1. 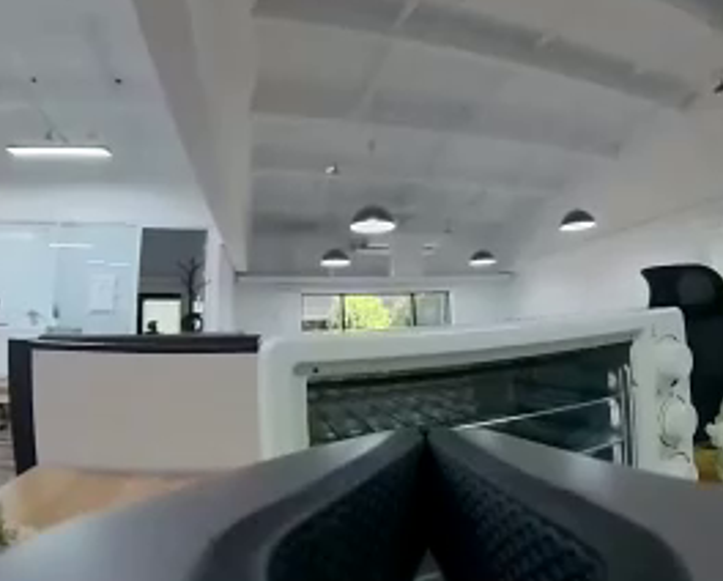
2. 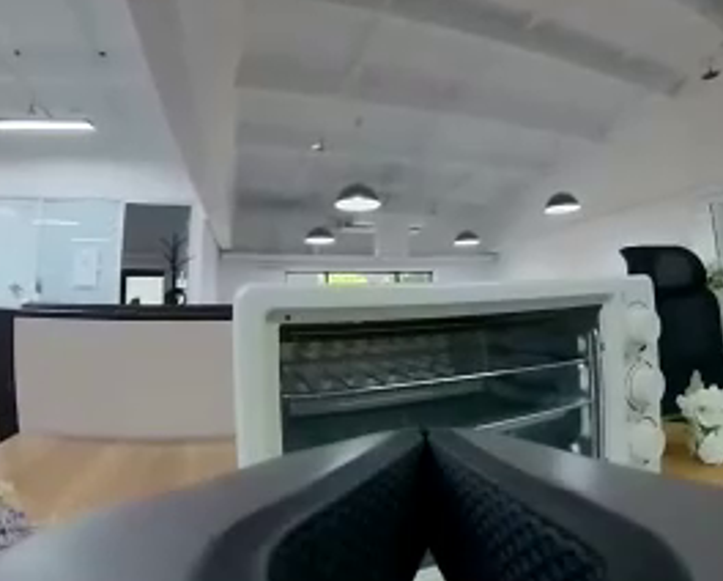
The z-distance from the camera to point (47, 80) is 3.95 m.
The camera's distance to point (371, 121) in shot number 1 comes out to 4.67 m.
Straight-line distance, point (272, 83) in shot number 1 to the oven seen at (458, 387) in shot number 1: 4.83 m.
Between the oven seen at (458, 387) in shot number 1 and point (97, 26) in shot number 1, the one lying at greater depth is point (97, 26) in shot number 1.
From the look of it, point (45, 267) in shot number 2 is 4.45 m from the camera.
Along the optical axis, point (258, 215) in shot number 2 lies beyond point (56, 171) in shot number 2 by 1.69 m.
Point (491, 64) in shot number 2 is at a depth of 4.17 m.
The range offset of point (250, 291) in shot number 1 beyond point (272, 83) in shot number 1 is 1.86 m.
